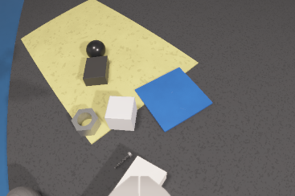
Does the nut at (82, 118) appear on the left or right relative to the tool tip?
Left.
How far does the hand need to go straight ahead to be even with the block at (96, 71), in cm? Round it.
28 centimetres.
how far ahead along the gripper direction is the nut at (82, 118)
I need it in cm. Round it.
23 centimetres.
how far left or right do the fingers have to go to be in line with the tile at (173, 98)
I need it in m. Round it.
0.06 metres to the right.
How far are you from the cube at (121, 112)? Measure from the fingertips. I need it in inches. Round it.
8 inches.
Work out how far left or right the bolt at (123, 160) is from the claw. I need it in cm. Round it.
2 centimetres to the left.
